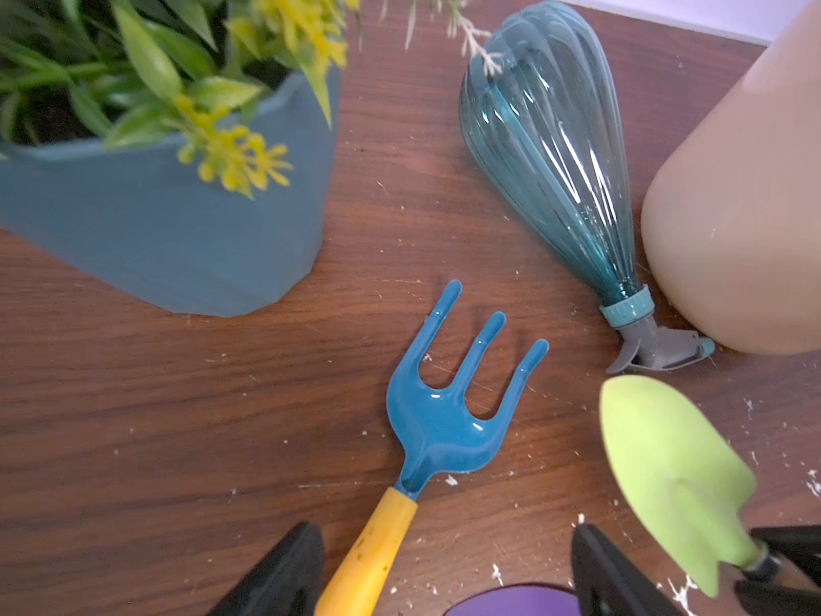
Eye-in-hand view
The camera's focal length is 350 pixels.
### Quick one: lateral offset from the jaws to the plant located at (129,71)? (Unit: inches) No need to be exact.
Left 3 in.

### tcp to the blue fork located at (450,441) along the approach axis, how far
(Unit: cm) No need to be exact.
8 cm.

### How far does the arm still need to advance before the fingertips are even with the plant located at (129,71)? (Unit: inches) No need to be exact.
1 in.

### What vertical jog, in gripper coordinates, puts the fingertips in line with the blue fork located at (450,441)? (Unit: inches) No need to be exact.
Down 2 in.

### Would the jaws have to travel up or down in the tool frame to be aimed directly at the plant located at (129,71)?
Up.

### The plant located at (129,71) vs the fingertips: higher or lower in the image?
Higher.

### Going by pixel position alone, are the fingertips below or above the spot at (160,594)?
Above.

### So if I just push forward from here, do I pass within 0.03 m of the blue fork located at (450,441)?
No.

